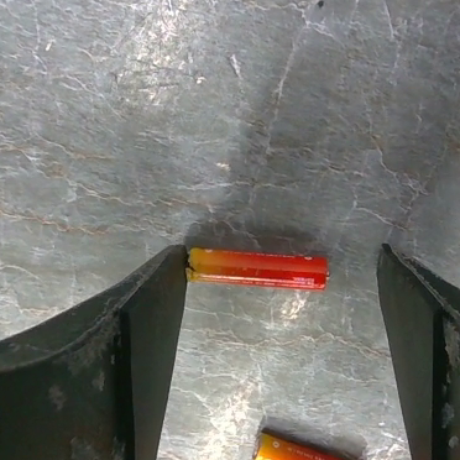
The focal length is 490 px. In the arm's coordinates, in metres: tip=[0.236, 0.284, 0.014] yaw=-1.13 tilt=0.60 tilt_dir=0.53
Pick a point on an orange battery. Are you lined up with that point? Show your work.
Orange battery: at (277, 454)
Going straight down, the gripper lands at: (279, 257)
Error right in the picture ≈ -0.002 m
Error up in the picture ≈ -0.074 m
Picture right, in the arm's axes = (cos(yaw), sin(yaw)) = (cos(-1.13), sin(-1.13)) = (0.427, -0.904)
Picture up, in the arm's axes = (-sin(yaw), cos(yaw)) = (0.904, 0.427)
Move = error right × picture right + error up × picture up = -0.002 × (0.427, -0.904) + (-0.074) × (0.904, 0.427) = (-0.068, -0.030) m
New position = tip + move = (0.236, 0.284) + (-0.068, -0.030) = (0.168, 0.254) m
Length of the move = √((-0.068)² + (-0.030)²) = 0.074 m
Lined up (within 0.02 m)? 0.074 ≥ 0.02, so no
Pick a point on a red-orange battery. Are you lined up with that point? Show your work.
Red-orange battery: at (208, 265)
Going straight down, the gripper lands at: (279, 257)
Error right in the picture ≈ -0.021 m
Error up in the picture ≈ -0.001 m
Picture right, in the arm's axes = (cos(yaw), sin(yaw)) = (cos(-1.13), sin(-1.13)) = (0.427, -0.904)
Picture up, in the arm's axes = (-sin(yaw), cos(yaw)) = (0.904, 0.427)
Move = error right × picture right + error up × picture up = -0.021 × (0.427, -0.904) + (-0.001) × (0.904, 0.427) = (-0.010, 0.019) m
New position = tip + move = (0.236, 0.284) + (-0.010, 0.019) = (0.226, 0.303) m
Length of the move = √((-0.010)² + 0.019²) = 0.021 m
Lined up (within 0.02 m)? 0.021 ≥ 0.02, so no
